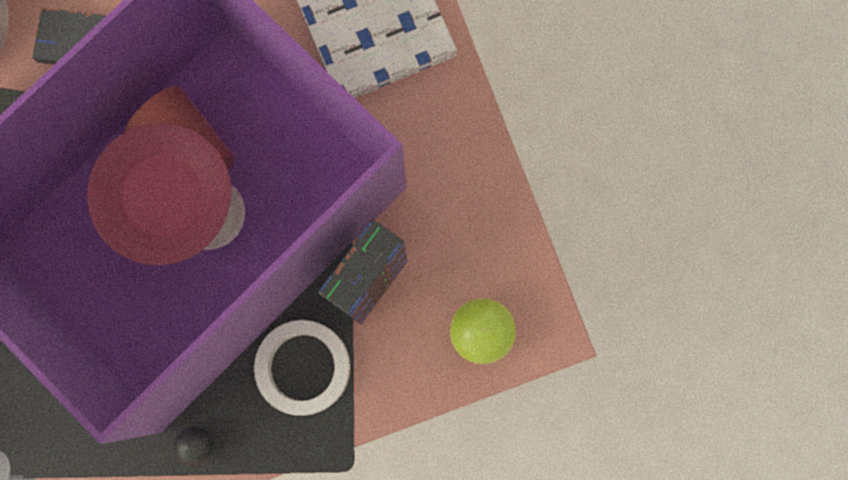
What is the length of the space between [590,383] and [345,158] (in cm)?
88.3

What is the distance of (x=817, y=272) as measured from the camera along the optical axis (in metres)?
1.928

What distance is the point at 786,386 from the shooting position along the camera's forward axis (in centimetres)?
189.8

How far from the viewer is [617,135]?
6.448 ft

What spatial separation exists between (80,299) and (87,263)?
43mm

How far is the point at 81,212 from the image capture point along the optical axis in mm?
1197

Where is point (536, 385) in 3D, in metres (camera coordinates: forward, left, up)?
(1.900, -0.210, -0.272)

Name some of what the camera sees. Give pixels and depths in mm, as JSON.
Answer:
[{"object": "plate", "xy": [159, 194], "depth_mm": 1104}]

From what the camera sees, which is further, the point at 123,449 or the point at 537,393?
the point at 537,393

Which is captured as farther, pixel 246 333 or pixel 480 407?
pixel 480 407

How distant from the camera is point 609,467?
73.96 inches

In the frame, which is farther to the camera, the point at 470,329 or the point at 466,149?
the point at 466,149

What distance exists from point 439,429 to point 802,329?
0.708 metres

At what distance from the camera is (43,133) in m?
1.072

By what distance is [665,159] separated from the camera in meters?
1.959

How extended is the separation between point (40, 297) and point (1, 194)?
5.59 inches

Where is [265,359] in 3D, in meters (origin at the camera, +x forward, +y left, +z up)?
(1.152, 0.180, -0.135)

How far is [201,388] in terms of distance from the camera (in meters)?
1.150
